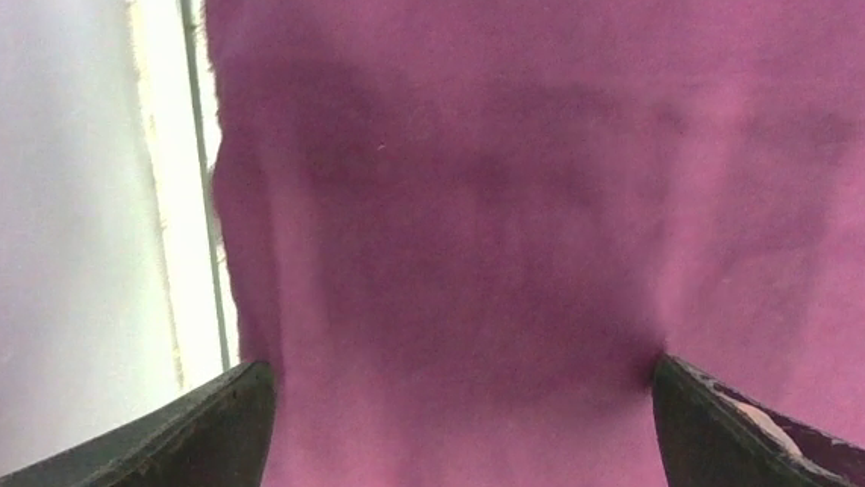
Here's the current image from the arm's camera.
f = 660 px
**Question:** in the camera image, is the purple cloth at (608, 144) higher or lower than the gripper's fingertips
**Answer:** In the camera image, the purple cloth at (608, 144) appears higher than the gripper's fingertips.

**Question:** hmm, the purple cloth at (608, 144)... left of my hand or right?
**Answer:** Measured against the claw, the purple cloth at (608, 144) lies right.

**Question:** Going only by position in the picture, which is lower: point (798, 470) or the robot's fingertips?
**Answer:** Point (798, 470) is lower in the picture.

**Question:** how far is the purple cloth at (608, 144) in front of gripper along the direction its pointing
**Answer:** Only counting the approach direction, the purple cloth at (608, 144) is forward of the fingertip plane by 1.0 inches.

